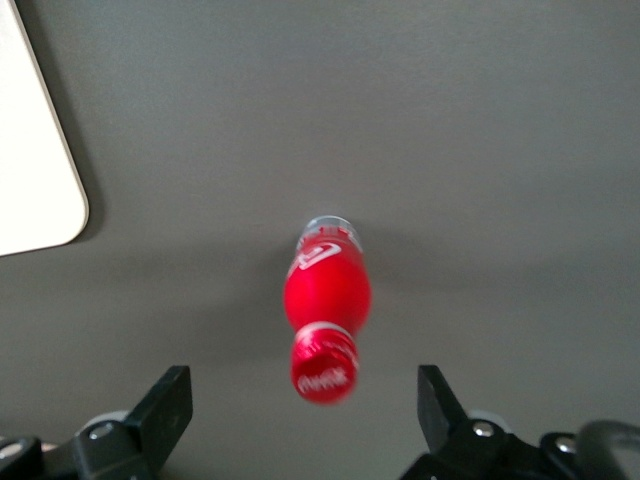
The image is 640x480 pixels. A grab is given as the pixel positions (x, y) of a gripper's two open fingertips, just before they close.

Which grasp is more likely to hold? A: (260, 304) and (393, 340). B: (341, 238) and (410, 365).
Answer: A

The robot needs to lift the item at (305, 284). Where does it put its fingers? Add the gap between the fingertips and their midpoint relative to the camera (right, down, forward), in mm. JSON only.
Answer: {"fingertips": [[279, 298], [379, 349]], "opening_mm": 52, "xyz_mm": [3, 38, 175]}

